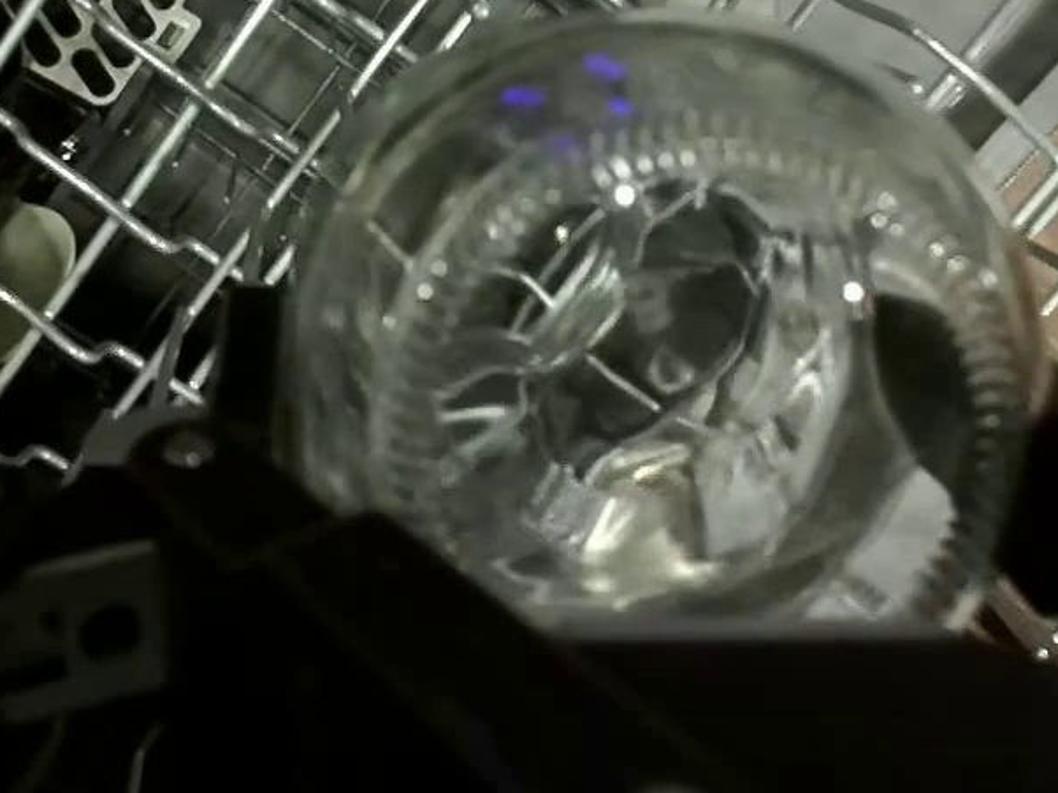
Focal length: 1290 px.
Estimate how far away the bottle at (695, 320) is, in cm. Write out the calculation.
Actual size ≈ 7.8 cm
Edge pixels: (285, 305), (1038, 333)
Apparent size = √((1038 - 285)² + (333 - 305)²) = 754 px
Distance = focal length × actual size / apparent size = 1290 × 7.8 / 754 = 13.3 cm
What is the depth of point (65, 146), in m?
0.524
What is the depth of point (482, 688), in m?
0.083
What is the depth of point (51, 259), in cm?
55.7
